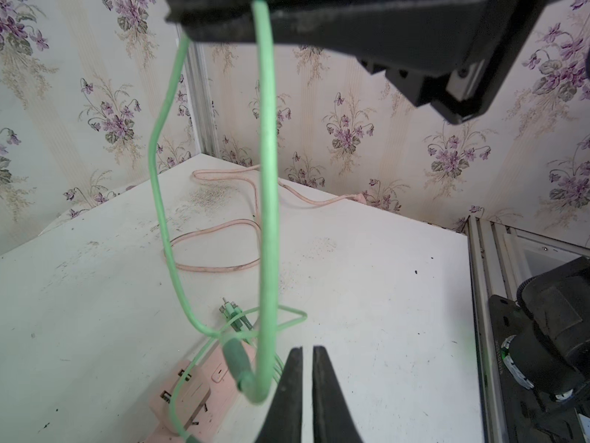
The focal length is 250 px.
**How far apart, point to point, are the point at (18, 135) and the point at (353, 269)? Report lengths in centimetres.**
58 cm.

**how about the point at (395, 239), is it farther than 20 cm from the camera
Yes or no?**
Yes.

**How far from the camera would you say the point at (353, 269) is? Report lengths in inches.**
16 in.

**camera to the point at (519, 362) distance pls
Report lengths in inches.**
11 in.

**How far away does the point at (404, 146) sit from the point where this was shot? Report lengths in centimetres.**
54 cm.

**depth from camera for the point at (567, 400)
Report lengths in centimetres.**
25 cm.

